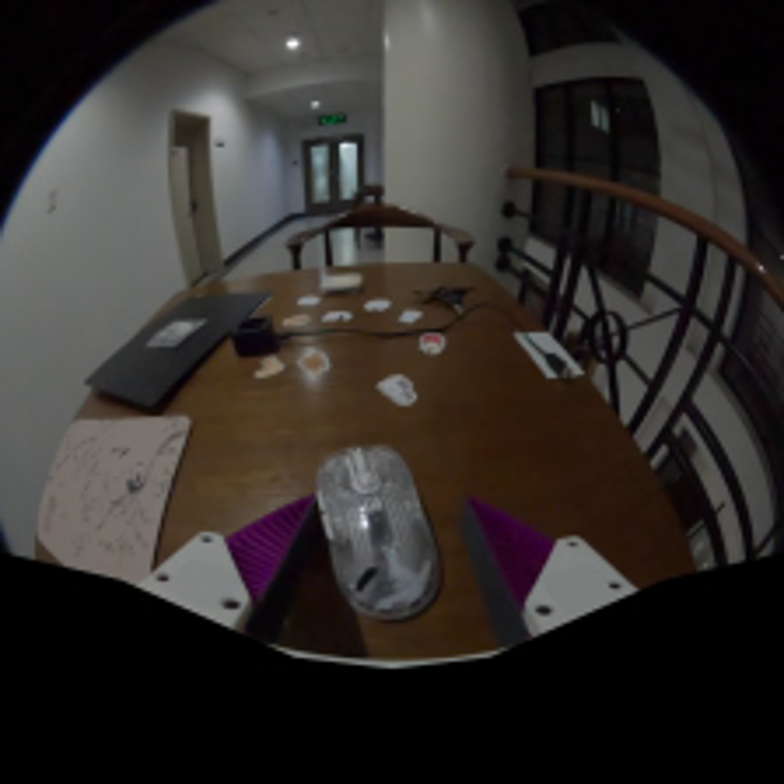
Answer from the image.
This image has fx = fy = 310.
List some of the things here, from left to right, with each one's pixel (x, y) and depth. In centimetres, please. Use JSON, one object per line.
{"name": "black laptop", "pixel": [169, 348], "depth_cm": 35.3}
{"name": "paper sticker", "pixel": [173, 334], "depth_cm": 38.2}
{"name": "black power adapter", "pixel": [257, 337], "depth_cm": 34.0}
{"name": "paper sticker", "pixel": [271, 365], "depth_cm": 33.4}
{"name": "paper sticker", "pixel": [313, 362], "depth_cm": 33.9}
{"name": "wooden chair", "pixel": [365, 194], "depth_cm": 363.5}
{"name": "wooden chair", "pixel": [369, 215], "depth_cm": 114.8}
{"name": "paper sticker", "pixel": [397, 386], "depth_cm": 30.6}
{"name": "paper sticker", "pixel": [432, 341], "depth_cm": 37.4}
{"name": "white card", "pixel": [526, 341], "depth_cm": 37.9}
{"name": "black cable", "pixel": [554, 362], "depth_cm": 33.3}

